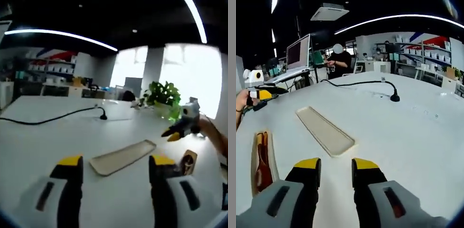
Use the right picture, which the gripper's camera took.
Q: Camera distance of the surface at [312, 128]? No need to be exact.
A: approx. 0.2 metres
Q: Estimate depth: the surface at [397, 43]. No need to be exact.
A: approx. 3.5 metres
Q: What's the distance from my viewpoint to the surface at [364, 48]? No need to be exact.
A: approx. 4.7 metres
Q: Of the surface at [275, 120] and the cutlery case at [263, 164], which has the smaller depth?
A: the cutlery case at [263, 164]
Q: From this vantage point, how far off is the surface at [390, 42]? No need to be exact.
A: approx. 3.7 metres
